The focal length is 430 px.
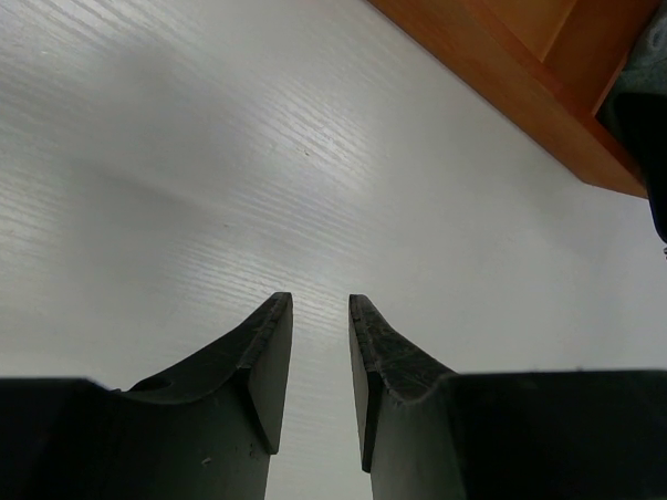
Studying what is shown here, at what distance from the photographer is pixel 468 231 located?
25.2cm

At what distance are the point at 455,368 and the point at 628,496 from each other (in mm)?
277

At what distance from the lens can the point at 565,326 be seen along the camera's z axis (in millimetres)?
327

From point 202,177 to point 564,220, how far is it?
23.1cm

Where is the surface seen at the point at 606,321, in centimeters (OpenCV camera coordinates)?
(22.3, 5.8, 34.8)

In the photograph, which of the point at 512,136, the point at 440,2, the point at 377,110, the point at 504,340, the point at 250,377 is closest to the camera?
the point at 250,377

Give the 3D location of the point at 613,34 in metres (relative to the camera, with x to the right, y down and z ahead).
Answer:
(0.129, -0.099, 0.197)

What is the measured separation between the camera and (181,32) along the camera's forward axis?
0.160 meters

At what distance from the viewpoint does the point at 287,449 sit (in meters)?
0.255

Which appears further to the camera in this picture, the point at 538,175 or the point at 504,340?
the point at 504,340

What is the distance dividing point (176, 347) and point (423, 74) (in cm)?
17.4

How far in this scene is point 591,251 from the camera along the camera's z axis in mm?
307

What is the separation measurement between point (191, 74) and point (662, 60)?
200 millimetres

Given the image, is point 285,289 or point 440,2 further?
point 285,289

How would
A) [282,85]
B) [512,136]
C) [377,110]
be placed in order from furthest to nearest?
[512,136] → [377,110] → [282,85]

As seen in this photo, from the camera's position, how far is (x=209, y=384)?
0.073 metres

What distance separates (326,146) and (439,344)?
0.151m

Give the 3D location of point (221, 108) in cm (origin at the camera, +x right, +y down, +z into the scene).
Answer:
(-4.5, -5.7, 17.5)

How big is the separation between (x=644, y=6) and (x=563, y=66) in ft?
0.121

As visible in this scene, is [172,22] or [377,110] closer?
[172,22]

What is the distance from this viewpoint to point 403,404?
0.135 ft

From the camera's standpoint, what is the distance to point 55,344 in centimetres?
18.1

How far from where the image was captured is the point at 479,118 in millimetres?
227
